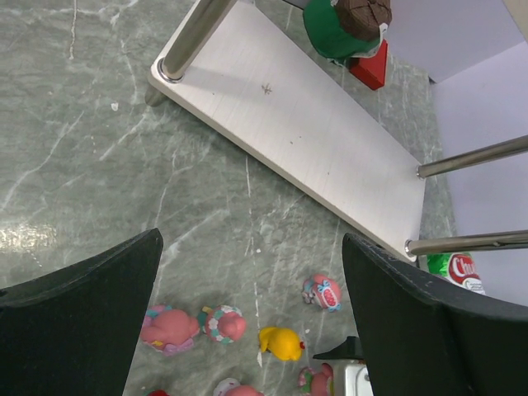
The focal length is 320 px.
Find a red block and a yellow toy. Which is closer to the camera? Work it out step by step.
Red block: at (369, 70), depth ≈ 65.3 cm
Yellow toy: at (281, 341), depth ≈ 39.3 cm
Compare the depths: 39.3 < 65.3
Closer to the camera: yellow toy
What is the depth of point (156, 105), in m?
0.41
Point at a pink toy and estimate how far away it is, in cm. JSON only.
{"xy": [169, 329], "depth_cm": 31.4}
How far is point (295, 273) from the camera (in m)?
0.48
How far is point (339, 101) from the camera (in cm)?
51.5
